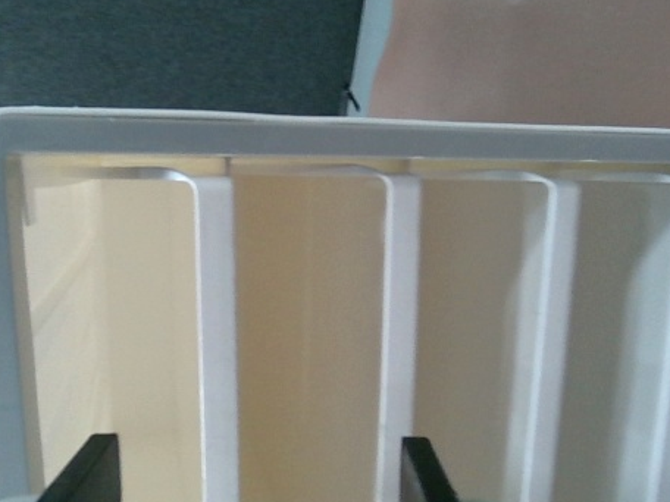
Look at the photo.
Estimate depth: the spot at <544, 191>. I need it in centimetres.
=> About 22.6 centimetres.
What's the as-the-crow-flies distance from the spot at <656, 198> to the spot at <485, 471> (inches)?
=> About 5.6 inches.
